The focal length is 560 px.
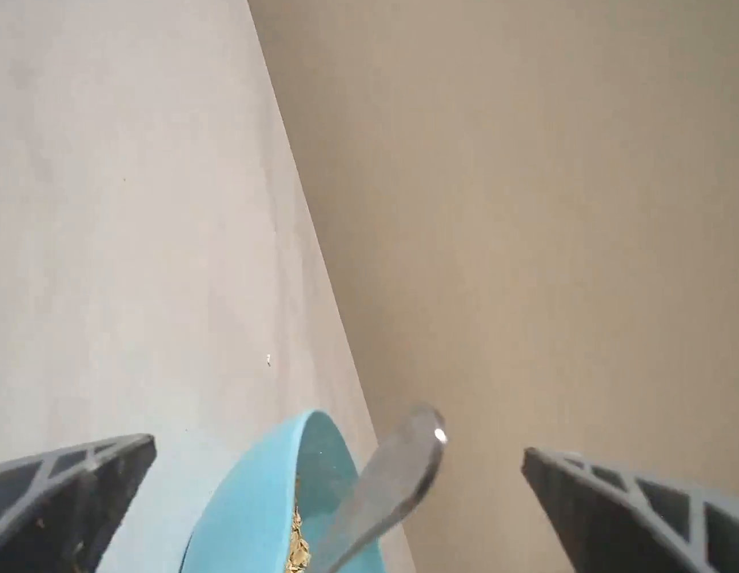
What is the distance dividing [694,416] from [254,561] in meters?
1.260

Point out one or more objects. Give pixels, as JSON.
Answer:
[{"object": "spoon", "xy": [376, 508]}]

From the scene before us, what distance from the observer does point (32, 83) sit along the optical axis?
0.546 feet

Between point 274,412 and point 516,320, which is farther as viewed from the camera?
point 516,320

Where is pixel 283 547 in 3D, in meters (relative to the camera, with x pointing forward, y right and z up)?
(0.137, -0.021, -0.066)

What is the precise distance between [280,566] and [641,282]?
1.044 m

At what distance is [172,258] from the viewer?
25.4 cm

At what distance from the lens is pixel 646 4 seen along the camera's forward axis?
0.848 m

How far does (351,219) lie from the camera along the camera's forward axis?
3.162 ft

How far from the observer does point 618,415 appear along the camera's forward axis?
113.9cm

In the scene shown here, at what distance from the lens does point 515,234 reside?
0.984 m

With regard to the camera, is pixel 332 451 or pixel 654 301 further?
pixel 654 301

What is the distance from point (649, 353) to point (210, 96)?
0.995 m

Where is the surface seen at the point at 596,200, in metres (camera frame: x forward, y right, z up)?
(0.967, 0.399, 0.151)

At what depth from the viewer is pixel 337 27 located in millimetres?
849

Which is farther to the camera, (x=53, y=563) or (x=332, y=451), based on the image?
(x=332, y=451)

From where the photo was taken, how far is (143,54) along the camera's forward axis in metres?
0.284

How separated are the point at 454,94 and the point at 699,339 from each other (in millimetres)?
689
